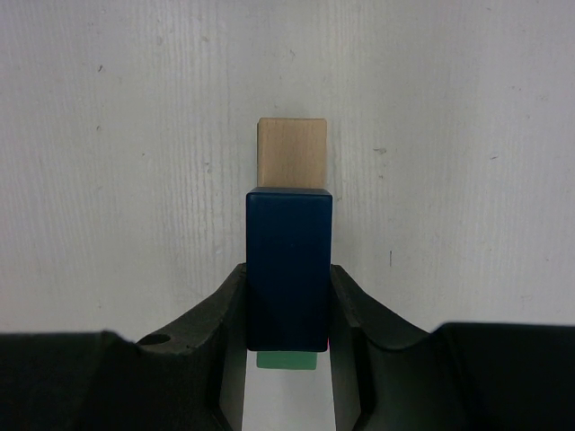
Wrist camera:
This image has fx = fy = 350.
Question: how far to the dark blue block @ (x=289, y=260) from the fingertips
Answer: 2.4 centimetres

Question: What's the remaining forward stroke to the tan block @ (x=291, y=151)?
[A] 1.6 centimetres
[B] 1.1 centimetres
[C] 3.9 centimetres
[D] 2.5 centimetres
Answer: C

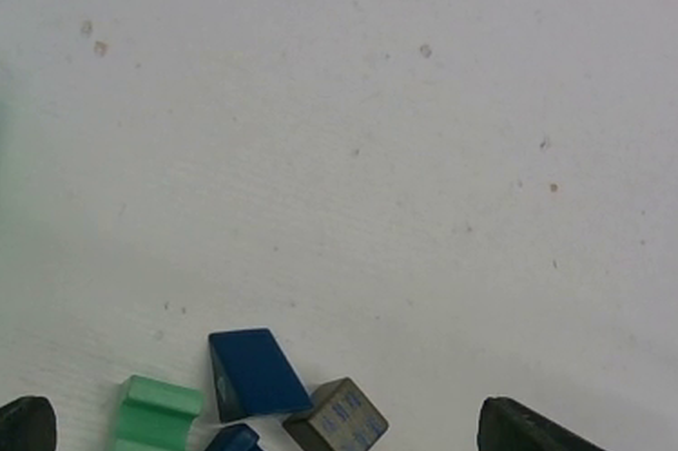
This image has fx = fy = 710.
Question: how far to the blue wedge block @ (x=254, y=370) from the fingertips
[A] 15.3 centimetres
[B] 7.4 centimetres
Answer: A

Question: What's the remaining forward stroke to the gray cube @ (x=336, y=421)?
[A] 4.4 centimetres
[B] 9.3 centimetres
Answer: B

